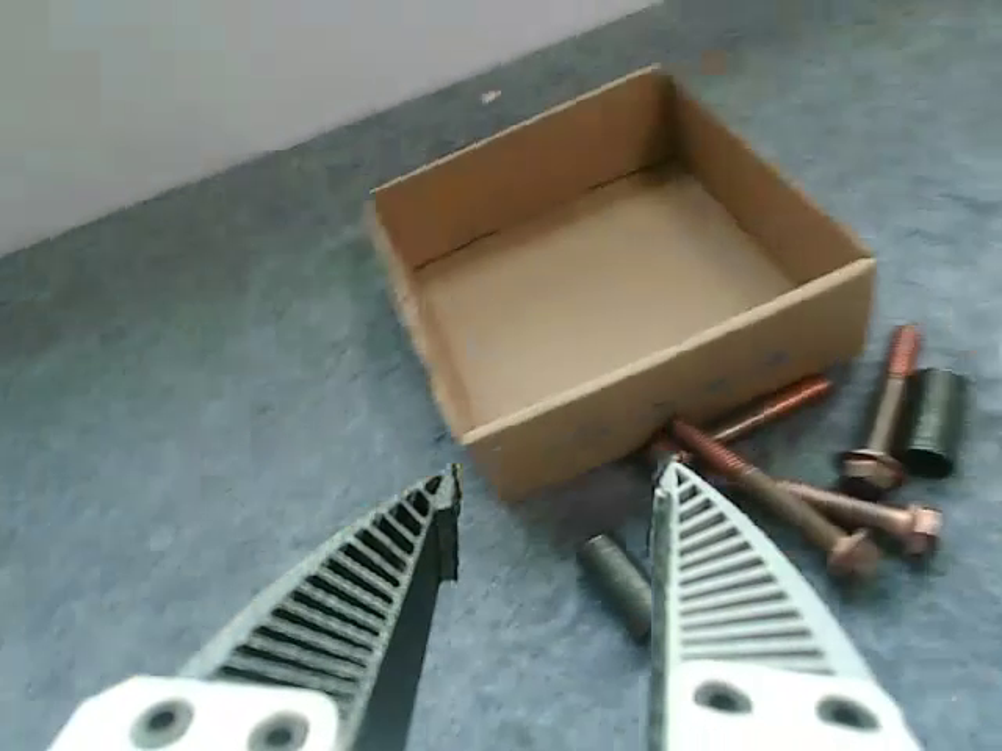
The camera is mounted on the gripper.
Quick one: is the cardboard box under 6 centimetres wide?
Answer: No
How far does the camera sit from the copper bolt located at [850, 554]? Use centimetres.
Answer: 21.8
